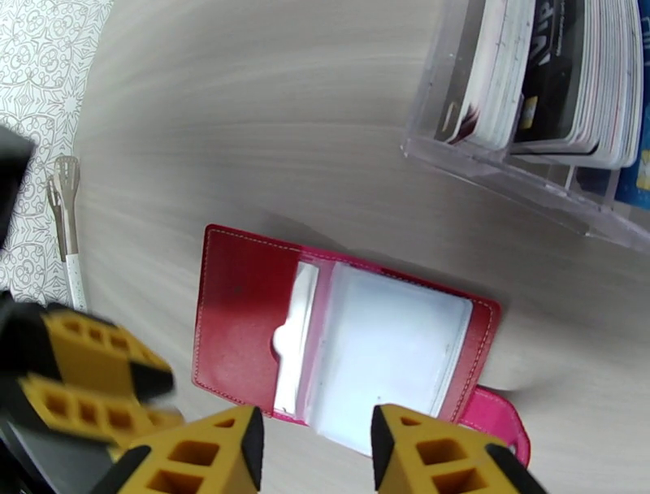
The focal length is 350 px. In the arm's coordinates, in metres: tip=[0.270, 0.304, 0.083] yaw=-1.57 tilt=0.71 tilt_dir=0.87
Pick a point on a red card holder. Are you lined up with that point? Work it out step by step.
Red card holder: at (249, 270)
Going straight down, the gripper lands at: (407, 356)
Error right in the picture ≈ -0.079 m
Error up in the picture ≈ 0.036 m
Picture right, in the arm's axes = (cos(yaw), sin(yaw)) = (cos(-1.57), sin(-1.57)) = (0.001, -1.000)
Picture up, in the arm's axes = (-sin(yaw), cos(yaw)) = (1.000, 0.001)
Move = error right × picture right + error up × picture up = -0.079 × (0.001, -1.000) + 0.036 × (1.000, 0.001) = (0.036, 0.079) m
Target = tip + move = (0.270, 0.304) + (0.036, 0.079) = (0.306, 0.383) m
Distance to move = √(0.036² + 0.079²) = 0.087 m
Lined up (within 0.02 m)? 0.087 ≥ 0.02, so no
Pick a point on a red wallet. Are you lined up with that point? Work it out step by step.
Red wallet: at (312, 335)
Going straight down, the gripper lands at: (407, 356)
Error right in the picture ≈ -0.049 m
Error up in the picture ≈ 0.004 m
Picture right, in the arm's axes = (cos(yaw), sin(yaw)) = (cos(-1.57), sin(-1.57)) = (0.001, -1.000)
Picture up, in the arm's axes = (-sin(yaw), cos(yaw)) = (1.000, 0.001)
Move = error right × picture right + error up × picture up = -0.049 × (0.001, -1.000) + 0.004 × (1.000, 0.001) = (0.004, 0.049) m
Target = tip + move = (0.270, 0.304) + (0.004, 0.049) = (0.274, 0.353) m
Distance to move = √(0.004² + 0.049²) = 0.049 m
Lined up (within 0.02 m)? 0.049 ≥ 0.02, so no
